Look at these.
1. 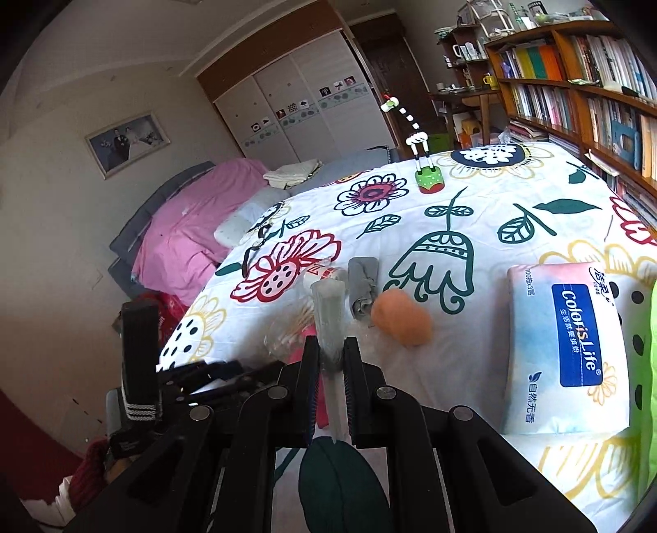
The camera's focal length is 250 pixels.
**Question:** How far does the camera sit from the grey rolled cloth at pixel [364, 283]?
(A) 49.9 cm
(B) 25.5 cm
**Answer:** (B) 25.5 cm

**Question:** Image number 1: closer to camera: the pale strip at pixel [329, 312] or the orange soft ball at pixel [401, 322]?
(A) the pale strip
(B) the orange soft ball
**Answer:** (A) the pale strip

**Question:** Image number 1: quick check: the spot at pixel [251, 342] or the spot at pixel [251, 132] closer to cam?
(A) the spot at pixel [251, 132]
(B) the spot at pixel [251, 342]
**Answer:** (B) the spot at pixel [251, 342]

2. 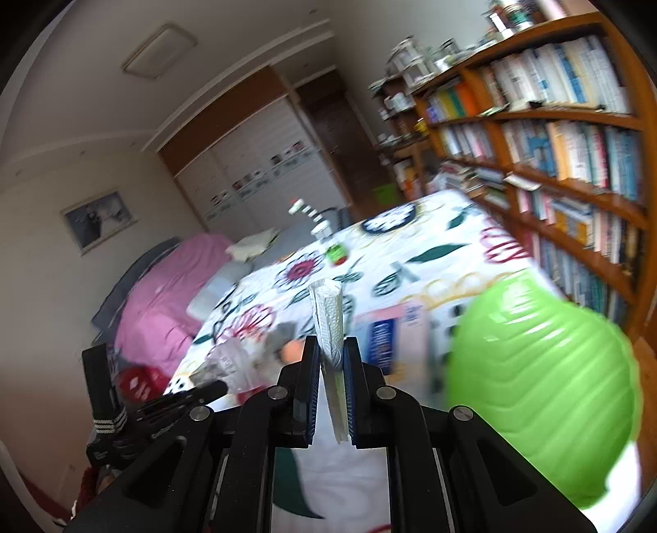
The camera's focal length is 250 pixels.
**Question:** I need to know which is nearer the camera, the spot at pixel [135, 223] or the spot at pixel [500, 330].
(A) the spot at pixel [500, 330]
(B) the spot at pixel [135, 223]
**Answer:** (A) the spot at pixel [500, 330]

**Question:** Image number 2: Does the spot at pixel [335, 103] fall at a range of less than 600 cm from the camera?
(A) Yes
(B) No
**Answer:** (A) Yes

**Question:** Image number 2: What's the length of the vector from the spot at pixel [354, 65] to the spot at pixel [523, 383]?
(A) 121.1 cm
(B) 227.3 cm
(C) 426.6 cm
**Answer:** (C) 426.6 cm

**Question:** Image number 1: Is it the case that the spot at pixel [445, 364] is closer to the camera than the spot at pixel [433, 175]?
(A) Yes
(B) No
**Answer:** (A) Yes

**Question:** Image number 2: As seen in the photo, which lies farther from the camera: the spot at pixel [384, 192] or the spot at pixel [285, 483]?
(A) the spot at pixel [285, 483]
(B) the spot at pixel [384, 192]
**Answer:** (B) the spot at pixel [384, 192]

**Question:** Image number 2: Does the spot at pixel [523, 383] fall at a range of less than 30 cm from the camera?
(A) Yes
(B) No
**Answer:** (A) Yes

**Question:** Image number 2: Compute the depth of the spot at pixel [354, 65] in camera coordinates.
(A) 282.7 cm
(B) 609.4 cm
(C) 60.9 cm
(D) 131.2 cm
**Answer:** (A) 282.7 cm

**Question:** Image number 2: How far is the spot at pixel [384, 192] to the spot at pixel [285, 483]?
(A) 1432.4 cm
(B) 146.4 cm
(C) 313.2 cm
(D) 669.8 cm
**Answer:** (C) 313.2 cm

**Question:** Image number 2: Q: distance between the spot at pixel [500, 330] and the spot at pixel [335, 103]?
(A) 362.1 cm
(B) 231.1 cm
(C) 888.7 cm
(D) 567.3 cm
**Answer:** (D) 567.3 cm

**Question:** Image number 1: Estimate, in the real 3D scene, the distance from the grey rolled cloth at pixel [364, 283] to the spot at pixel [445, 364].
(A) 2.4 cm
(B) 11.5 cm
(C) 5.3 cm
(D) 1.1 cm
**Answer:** (B) 11.5 cm

